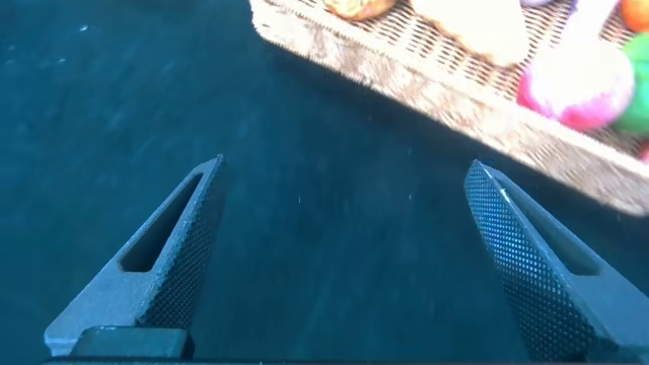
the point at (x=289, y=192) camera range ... 28.8 centimetres.
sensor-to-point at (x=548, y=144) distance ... 24.4 centimetres.
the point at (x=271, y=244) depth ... 28.1 centimetres.
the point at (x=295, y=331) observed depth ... 26.8 centimetres.
